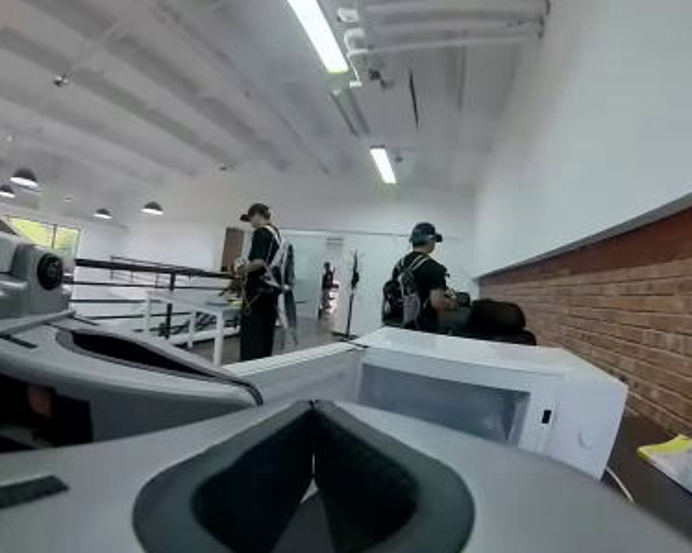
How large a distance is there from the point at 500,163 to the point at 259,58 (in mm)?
2898

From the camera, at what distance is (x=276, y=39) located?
2.193 m

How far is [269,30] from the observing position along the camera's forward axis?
2.061m

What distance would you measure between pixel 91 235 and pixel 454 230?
6.942 metres

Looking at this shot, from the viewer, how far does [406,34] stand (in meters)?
1.546

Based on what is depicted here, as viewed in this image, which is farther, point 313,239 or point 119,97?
point 313,239

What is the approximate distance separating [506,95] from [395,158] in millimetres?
1817

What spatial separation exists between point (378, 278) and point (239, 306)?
283.0cm

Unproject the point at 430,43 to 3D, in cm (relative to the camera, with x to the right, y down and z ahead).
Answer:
(61.2, -157.2, 154.0)

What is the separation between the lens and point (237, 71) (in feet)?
8.618

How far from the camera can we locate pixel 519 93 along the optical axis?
1.972 m

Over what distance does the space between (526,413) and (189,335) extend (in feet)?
12.164

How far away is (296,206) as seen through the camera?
5303mm

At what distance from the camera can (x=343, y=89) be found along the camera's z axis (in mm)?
2252

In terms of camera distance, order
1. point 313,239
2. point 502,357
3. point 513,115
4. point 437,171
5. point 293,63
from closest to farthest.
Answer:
point 502,357
point 513,115
point 293,63
point 437,171
point 313,239

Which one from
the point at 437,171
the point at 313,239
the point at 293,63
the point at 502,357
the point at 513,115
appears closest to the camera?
the point at 502,357

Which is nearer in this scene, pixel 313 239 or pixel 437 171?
pixel 437 171

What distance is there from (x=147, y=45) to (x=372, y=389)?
3.780 m

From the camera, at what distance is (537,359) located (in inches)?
17.21

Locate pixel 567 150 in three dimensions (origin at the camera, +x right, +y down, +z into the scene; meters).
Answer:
(1.242, -0.675, 1.274)

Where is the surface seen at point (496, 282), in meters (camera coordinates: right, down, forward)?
(1.870, 0.078, 3.299)

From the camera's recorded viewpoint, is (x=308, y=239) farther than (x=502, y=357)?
Yes

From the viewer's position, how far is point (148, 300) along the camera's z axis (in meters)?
2.595
